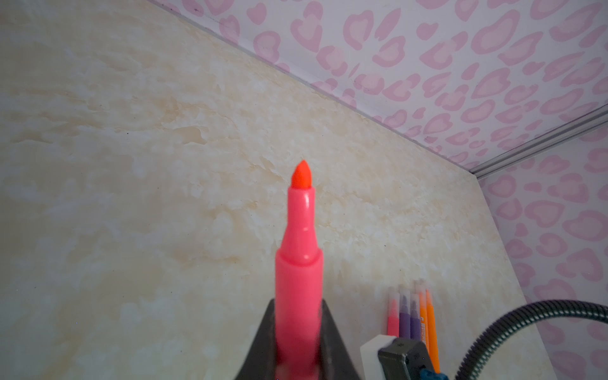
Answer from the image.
The estimated depth of the pink-red pen located at x=298, y=263 from the camera is 60 mm.
The distance separating the pink-red pen located at x=298, y=263 and the spot at pixel x=279, y=49 is roughly 495 mm.
Between the spot at pixel x=181, y=177 and the spot at pixel x=514, y=357, the object deeper in the scene is the spot at pixel x=514, y=357.
Of the spot at pixel x=57, y=139 and the spot at pixel x=279, y=49, the one nearer the lens is the spot at pixel x=57, y=139.
